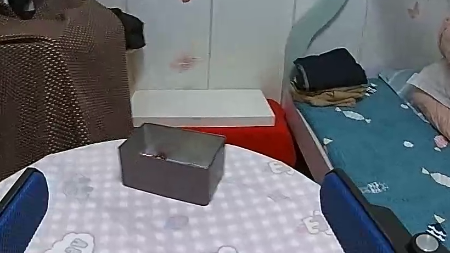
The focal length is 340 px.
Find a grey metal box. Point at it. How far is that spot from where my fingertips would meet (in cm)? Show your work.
Where the fingertips would meet: pixel (185, 170), depth ≈ 12.9 cm
Grey metal box: pixel (173, 170), depth ≈ 45.8 cm
Ahead = object depth - fingertip depth = 45.8 - 12.9 = 32.9 cm
Right of the fingertips ≈ -1.4 cm
Down from the fingertips ≈ 9.4 cm
Distance = sqrt(ahead^2 + right^2 + down^2) = sqrt(32.9^2 + (-1.4)^2 + 9.4^2) = 34.2 cm
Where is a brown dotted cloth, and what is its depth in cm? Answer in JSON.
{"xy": [35, 76], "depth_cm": 85.0}
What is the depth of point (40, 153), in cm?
90.3
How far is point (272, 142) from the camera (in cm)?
137.5
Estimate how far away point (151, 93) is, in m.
1.637
